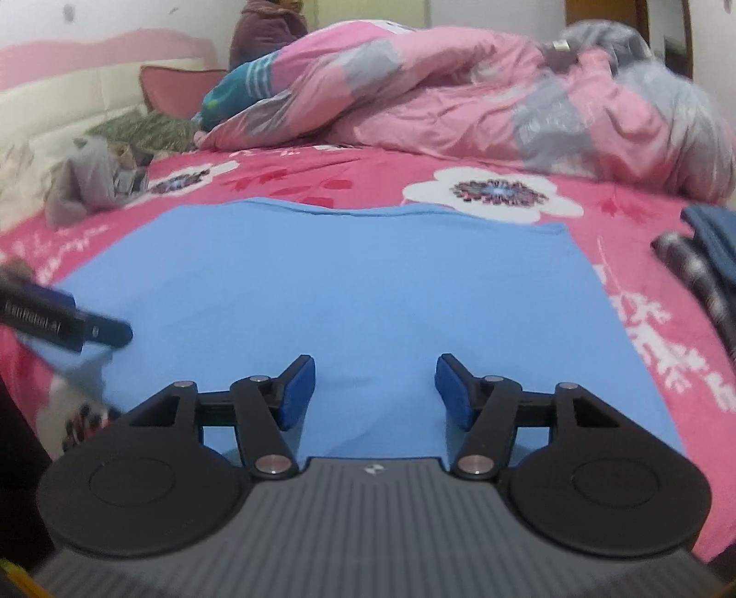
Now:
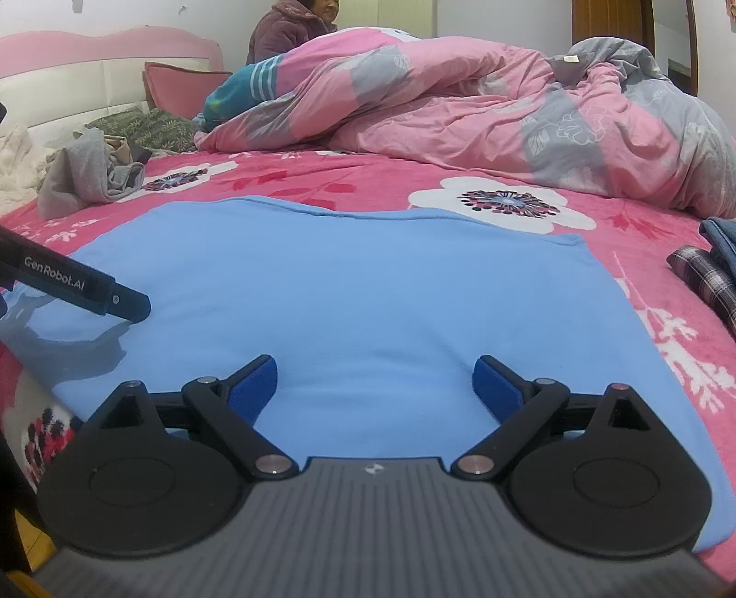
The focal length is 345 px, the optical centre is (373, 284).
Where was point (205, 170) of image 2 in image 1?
[207, 171]
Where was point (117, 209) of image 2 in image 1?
[127, 215]
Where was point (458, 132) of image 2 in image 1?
[451, 122]
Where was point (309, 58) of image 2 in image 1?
[302, 54]
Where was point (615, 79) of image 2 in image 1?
[606, 64]
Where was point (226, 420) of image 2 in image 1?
on the gripper
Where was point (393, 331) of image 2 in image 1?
[384, 321]
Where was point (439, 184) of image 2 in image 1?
[433, 176]
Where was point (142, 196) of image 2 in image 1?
[149, 200]
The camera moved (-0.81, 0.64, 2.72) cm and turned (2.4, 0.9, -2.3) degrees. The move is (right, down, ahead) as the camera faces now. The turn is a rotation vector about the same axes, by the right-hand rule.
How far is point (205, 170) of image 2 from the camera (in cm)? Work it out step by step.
Match in image 1: (207, 171)
Lens distortion: too large to triangulate
Estimated depth ≈ 60.8 cm
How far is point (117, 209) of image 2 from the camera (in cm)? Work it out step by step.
Match in image 1: (127, 215)
Lens distortion: too large to triangulate
Estimated depth ≈ 41.2 cm
